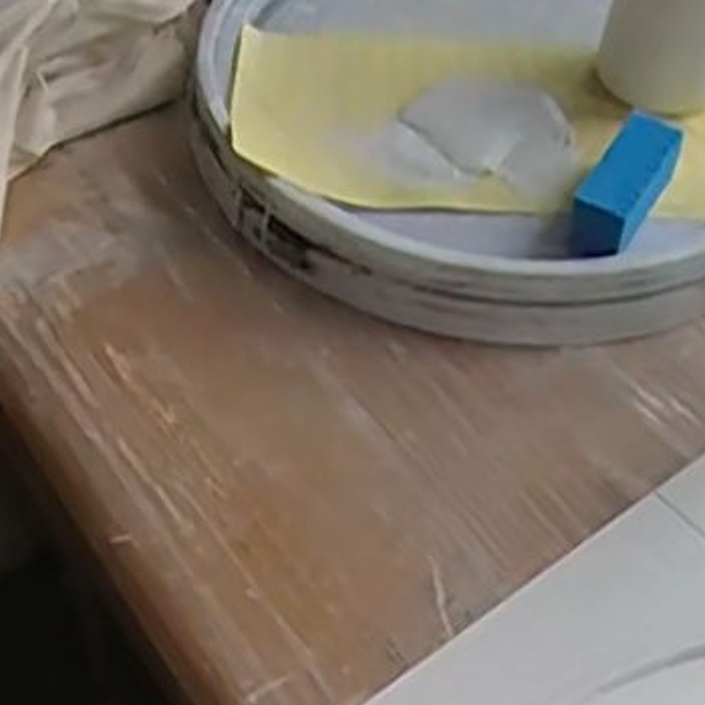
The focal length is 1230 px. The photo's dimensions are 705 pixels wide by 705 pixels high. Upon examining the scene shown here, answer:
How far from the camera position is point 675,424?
48.7 cm

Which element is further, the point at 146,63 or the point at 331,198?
the point at 146,63

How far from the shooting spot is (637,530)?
0.438 m

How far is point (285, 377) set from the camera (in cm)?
49.5

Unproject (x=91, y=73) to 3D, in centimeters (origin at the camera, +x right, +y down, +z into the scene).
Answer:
(-12.3, -13.1, 58.9)

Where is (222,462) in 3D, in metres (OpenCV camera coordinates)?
(-0.049, 0.042, 0.466)

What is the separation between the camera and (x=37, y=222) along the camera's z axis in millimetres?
556

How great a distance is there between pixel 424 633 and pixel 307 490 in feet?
0.239

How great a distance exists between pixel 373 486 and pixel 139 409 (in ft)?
0.320

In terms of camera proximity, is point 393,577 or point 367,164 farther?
point 367,164

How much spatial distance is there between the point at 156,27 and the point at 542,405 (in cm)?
27.0

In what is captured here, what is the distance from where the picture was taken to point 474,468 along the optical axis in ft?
1.530

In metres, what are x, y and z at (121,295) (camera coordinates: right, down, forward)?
(-0.097, -0.024, 0.522)

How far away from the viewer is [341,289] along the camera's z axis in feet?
1.691

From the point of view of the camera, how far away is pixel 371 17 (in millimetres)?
632

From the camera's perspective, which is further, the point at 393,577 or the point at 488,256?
the point at 488,256

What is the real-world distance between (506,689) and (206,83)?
0.306 m

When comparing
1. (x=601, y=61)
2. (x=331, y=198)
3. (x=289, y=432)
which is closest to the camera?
(x=289, y=432)

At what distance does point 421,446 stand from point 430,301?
6.5 cm

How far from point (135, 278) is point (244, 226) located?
0.175ft

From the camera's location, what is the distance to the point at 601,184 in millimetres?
504

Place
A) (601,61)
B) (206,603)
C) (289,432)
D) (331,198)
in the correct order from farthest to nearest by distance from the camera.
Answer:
(601,61), (331,198), (289,432), (206,603)

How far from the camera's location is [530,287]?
0.499m
